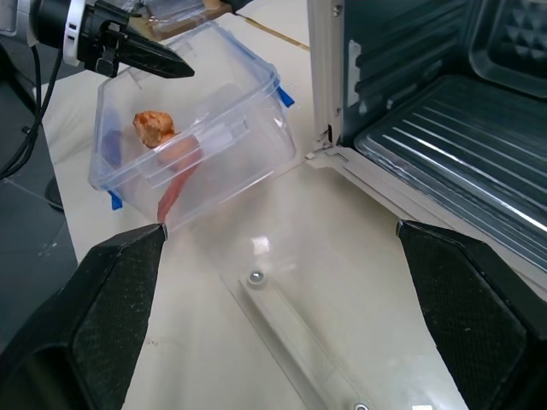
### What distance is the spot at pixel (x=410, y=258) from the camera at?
It's roughly 9.6 cm from the lens.

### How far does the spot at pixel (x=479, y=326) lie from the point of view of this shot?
Roughly 6.5 cm.

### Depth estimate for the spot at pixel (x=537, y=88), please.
The depth is 29.4 cm.

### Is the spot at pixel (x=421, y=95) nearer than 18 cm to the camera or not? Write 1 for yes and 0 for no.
0

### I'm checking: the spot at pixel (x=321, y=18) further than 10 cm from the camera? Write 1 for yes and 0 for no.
1

